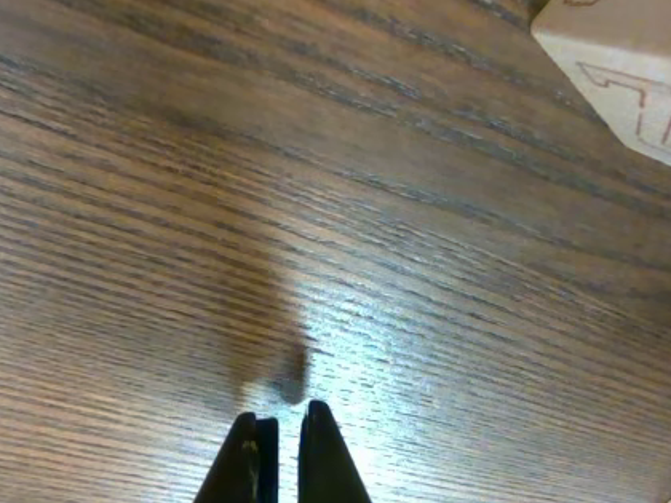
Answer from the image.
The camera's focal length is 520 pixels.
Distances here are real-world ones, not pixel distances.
Q: Any idea how far pixel (607,355) is from pixel (333,24)?
A: 3.5 inches
Q: Any idea how far pixel (58,182) is from pixel (72,257)?
A: 0.5 inches
Q: Any idea how far pixel (612,170) is from pixel (539,208)?
A: 0.5 inches
Q: Identify whichever of pixel (333,24) and pixel (539,208) lies farther from the camera.
A: Pixel (539,208)
